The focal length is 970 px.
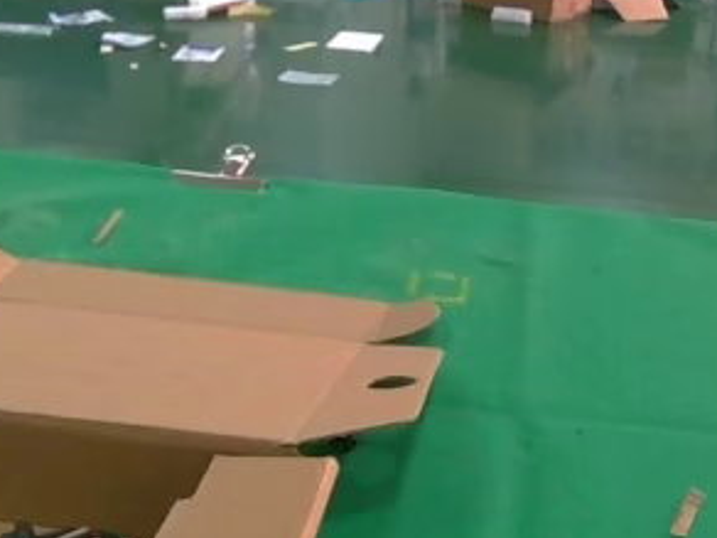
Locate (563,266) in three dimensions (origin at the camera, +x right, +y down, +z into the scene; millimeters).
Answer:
(143, -2, 660)

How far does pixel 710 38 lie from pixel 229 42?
203.9cm

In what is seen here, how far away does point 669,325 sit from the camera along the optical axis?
0.593 metres

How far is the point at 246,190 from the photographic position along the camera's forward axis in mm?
762

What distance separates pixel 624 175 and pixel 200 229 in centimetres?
231.2

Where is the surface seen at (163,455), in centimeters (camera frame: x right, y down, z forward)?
(-7.9, 7.7, 41.7)

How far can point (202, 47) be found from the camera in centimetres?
372.6

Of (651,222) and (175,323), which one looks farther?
(651,222)

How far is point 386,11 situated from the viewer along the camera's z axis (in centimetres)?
420.8

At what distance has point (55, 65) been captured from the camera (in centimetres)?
350.1

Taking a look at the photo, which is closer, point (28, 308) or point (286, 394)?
point (286, 394)

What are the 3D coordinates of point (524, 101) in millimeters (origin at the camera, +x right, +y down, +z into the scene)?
(585, -590, 3328)

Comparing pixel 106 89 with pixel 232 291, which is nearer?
pixel 232 291

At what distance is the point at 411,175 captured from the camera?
9.106 feet

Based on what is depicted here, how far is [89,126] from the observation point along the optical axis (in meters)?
3.011

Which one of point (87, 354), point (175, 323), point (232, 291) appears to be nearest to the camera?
point (87, 354)

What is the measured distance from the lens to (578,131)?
10.164 ft

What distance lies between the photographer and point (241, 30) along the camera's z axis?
394.0 cm

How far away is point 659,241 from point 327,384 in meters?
0.324

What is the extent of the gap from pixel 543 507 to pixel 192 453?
0.533 ft

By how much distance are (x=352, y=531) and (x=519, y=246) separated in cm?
30.5

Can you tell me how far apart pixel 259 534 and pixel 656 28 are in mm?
4125

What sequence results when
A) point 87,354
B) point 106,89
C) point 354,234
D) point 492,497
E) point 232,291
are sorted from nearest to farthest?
point 492,497
point 87,354
point 232,291
point 354,234
point 106,89
